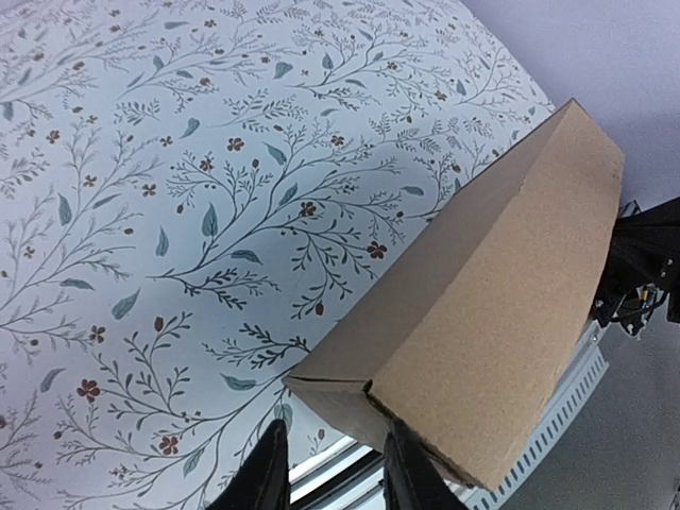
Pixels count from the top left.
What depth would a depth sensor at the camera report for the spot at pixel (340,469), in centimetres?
about 25.8 cm
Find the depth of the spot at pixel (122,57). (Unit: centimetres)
about 33.0 cm
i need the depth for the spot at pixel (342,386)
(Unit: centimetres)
about 13.2 cm
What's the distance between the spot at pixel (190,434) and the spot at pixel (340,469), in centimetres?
about 12.3 cm
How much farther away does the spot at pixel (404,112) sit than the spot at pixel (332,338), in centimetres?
about 15.5 cm
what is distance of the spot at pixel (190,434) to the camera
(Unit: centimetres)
about 23.8 cm
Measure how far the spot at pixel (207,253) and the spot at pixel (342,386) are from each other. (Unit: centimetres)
about 19.8 cm
